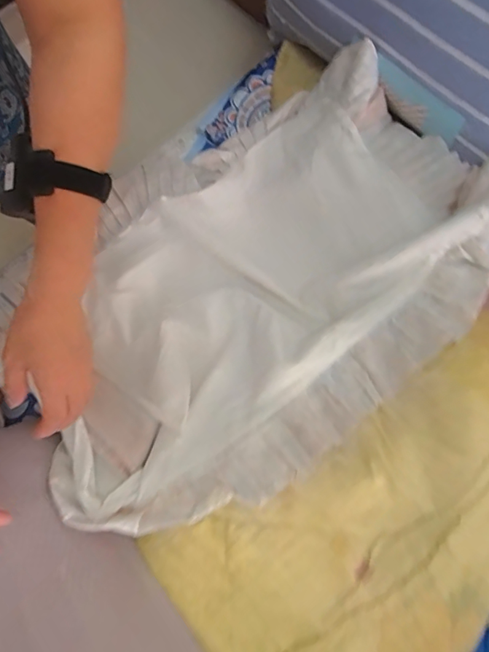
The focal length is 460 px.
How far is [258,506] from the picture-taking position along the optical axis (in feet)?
1.83

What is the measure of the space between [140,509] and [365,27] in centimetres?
70.3

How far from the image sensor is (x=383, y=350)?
62.3 cm

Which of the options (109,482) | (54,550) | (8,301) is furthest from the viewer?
(8,301)

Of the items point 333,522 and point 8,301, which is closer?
point 333,522

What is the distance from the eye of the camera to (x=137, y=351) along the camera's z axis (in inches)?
25.20

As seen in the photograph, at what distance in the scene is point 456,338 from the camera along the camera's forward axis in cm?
59.3

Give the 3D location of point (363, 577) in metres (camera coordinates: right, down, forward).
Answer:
(0.139, 0.297, 0.568)

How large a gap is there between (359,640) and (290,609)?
0.08 m

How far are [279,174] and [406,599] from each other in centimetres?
58.6

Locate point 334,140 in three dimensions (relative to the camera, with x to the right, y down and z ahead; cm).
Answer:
(12.9, -27.2, 67.1)

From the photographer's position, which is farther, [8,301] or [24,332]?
[8,301]

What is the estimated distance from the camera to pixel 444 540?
1.888ft

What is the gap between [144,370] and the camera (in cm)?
63.1

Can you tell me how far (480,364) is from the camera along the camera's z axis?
584mm

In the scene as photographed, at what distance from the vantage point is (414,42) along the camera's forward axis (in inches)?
23.72

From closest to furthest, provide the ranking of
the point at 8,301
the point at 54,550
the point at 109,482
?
the point at 54,550
the point at 109,482
the point at 8,301

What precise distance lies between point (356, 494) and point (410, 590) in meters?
0.12

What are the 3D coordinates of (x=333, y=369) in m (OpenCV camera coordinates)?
(0.120, 0.058, 0.646)

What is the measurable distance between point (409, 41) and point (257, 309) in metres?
0.41

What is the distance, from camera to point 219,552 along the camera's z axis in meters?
0.56

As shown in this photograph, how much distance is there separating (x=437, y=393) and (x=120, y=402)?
40.5cm

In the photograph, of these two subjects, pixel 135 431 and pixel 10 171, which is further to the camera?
pixel 135 431
